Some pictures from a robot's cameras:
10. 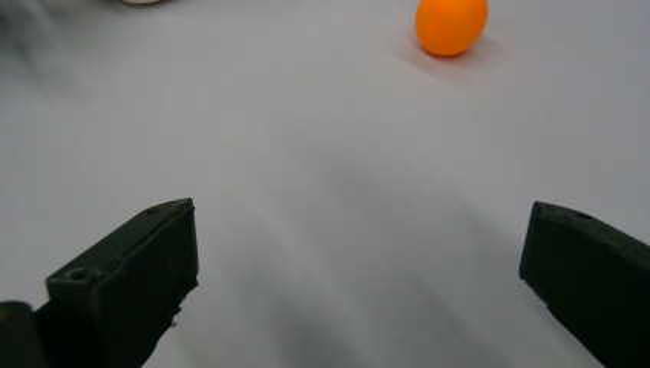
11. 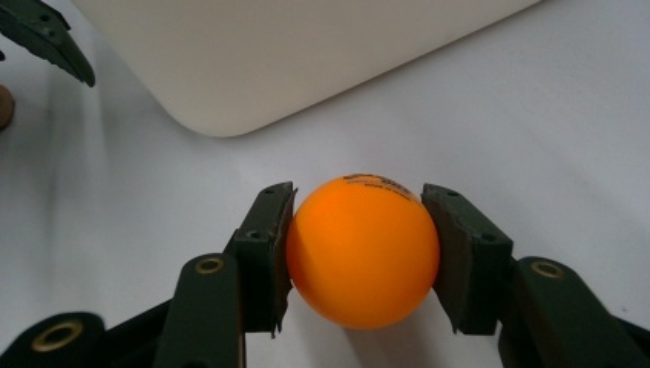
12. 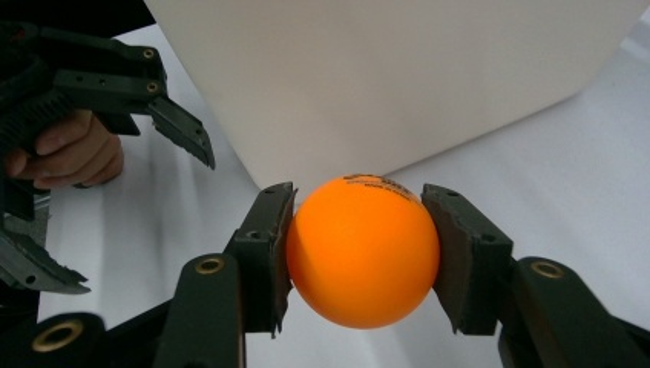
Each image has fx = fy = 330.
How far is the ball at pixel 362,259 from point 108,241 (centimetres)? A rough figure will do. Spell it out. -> Twenty-two centimetres
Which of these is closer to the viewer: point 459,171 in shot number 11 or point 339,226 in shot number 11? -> Point 339,226 in shot number 11
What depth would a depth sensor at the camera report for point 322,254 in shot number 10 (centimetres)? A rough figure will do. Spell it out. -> Fourteen centimetres
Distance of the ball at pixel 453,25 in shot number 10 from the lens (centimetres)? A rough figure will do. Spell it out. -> Eighteen centimetres
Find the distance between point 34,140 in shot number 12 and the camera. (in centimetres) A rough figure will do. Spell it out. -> Seventeen centimetres
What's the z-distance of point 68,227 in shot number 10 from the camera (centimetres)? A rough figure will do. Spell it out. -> Fifteen centimetres
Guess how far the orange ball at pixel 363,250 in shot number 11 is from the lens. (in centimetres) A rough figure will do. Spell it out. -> Six centimetres
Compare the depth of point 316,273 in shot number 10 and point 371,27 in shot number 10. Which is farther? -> Point 371,27 in shot number 10
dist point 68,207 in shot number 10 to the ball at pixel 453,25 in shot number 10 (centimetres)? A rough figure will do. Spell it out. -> Twenty-two centimetres
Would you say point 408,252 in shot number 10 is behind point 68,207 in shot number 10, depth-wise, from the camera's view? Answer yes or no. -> No
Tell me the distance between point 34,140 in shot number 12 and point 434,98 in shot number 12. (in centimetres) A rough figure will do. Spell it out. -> Twenty-one centimetres
